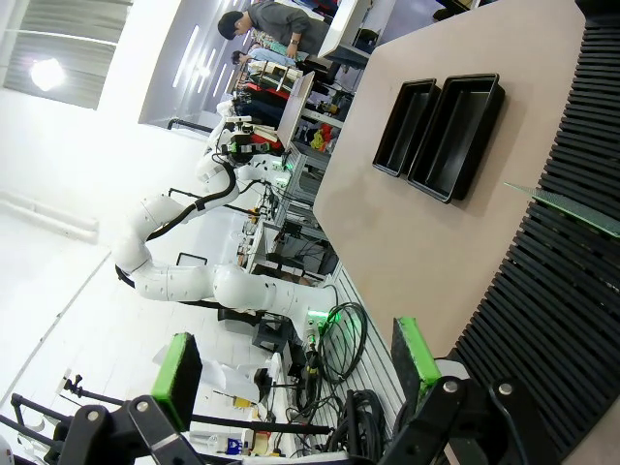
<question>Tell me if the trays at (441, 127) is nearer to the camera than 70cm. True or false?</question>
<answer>true</answer>
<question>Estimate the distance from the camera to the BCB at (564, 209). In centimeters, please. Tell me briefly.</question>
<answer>Somewhere near 24.7cm.</answer>
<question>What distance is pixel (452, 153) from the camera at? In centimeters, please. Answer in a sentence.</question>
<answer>Its depth is about 48.7cm.</answer>
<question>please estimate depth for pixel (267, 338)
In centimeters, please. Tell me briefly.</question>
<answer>Roughly 373.8cm.</answer>
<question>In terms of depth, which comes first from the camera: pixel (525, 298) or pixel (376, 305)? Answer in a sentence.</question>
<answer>That's pixel (525, 298).</answer>
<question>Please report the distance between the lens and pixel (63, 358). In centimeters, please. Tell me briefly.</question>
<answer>Maybe 248.5cm.</answer>
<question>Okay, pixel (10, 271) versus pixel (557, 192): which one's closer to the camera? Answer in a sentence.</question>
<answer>I'd say pixel (557, 192).</answer>
